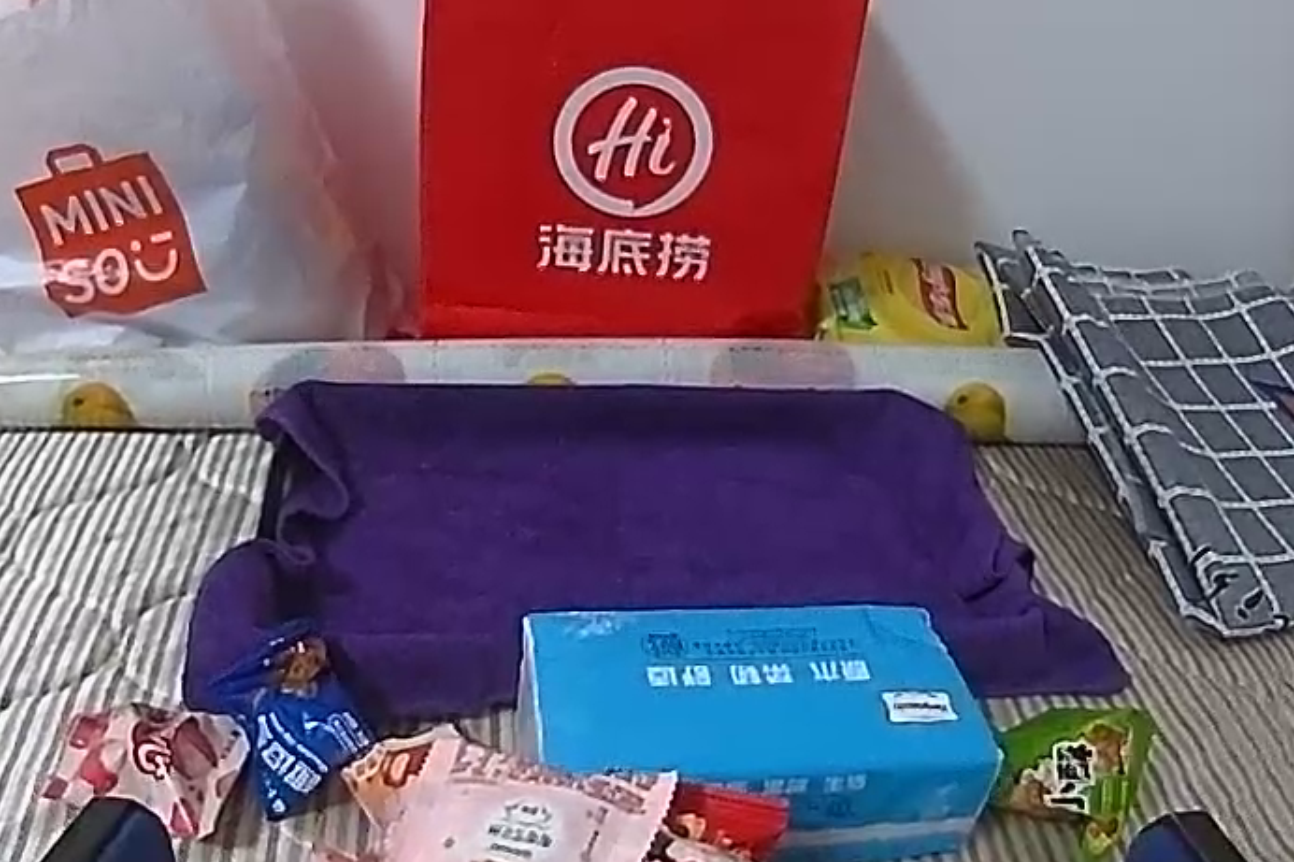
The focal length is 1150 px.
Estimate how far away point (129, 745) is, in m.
0.372
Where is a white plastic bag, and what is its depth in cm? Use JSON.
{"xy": [94, 135], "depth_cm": 51.0}
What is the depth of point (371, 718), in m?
0.425
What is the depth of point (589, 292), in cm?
64.4
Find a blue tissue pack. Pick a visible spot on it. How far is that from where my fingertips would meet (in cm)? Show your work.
Where the fingertips would meet: at (646, 789), depth: about 13.1 cm
Blue tissue pack: at (752, 728), depth: about 36.8 cm
Ahead = object depth - fingertip depth = 36.8 - 13.1 = 23.7 cm
Right of the fingertips: about 3.4 cm
Down from the fingertips: about 4.3 cm
Total distance = sqrt(ahead^2 + right^2 + down^2) = sqrt(23.7^2 + 3.4^2 + 4.3^2) = 24.3 cm
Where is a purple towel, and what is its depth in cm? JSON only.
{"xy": [627, 528], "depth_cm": 55.6}
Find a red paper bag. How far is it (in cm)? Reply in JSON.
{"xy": [636, 116], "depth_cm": 58.7}
